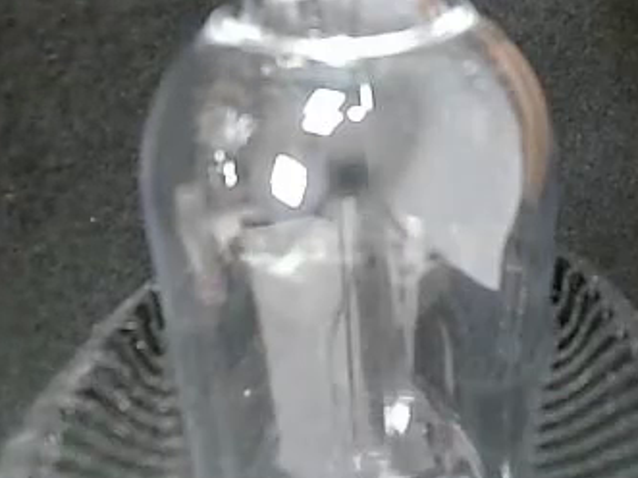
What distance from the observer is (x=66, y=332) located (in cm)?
17.0

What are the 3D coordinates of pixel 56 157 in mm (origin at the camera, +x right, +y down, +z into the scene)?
(-48, -15, 168)

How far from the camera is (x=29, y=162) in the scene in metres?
0.168

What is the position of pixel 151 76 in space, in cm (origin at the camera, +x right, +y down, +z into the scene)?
(-3.2, -3.1, 16.8)

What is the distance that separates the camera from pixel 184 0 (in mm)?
165

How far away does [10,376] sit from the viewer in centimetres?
17.0

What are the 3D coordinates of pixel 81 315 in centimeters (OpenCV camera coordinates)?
(-4.3, 1.4, 17.1)

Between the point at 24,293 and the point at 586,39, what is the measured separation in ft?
0.386

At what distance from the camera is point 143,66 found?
0.544 feet

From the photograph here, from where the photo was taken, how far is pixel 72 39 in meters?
0.166

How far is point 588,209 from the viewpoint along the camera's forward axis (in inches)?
6.77

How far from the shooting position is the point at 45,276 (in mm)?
170

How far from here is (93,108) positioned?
0.548 ft
